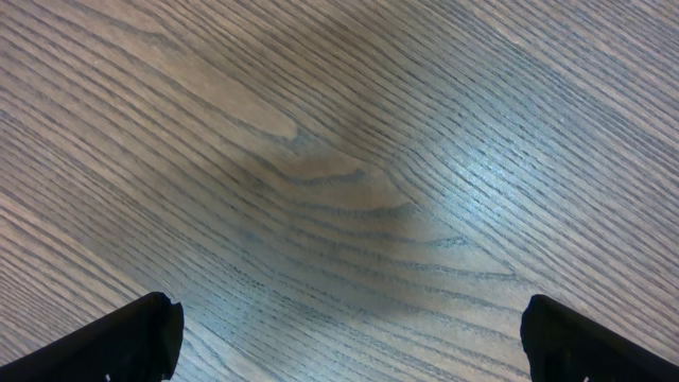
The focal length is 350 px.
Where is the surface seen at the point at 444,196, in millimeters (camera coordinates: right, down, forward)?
(52, 3, 174)

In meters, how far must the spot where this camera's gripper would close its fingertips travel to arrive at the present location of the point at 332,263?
0.087

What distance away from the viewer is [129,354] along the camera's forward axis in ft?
0.266

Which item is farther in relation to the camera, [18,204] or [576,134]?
[18,204]

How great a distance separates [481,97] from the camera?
0.550 ft

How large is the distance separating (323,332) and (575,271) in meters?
0.135

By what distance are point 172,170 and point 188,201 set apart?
0.018 metres

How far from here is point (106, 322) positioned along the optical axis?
0.075 m

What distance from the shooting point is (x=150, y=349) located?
3.45 inches

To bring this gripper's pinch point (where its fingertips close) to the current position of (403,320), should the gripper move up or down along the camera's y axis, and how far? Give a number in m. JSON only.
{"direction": "down", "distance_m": 0.035}

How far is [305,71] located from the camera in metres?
0.172

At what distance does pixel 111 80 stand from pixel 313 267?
0.476ft

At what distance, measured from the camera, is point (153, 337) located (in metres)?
0.088

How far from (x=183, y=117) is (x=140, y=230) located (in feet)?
0.219

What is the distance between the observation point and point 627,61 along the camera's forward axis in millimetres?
161

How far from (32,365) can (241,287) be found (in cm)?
12.9

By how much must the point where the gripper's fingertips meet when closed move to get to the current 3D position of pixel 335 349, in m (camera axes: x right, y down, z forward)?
(-0.002, 0.053, 0.093)

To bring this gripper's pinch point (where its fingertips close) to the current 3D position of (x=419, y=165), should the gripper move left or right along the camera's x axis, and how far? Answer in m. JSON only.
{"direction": "right", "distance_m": 0.040}

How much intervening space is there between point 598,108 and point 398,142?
9.7 centimetres

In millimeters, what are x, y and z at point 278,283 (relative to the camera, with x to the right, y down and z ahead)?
(-34, 50, 186)

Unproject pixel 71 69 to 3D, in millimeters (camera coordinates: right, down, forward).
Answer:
(-143, -65, 180)

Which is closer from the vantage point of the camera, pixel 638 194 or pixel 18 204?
pixel 638 194

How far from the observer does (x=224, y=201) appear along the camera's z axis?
18.3cm

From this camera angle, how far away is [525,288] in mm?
177
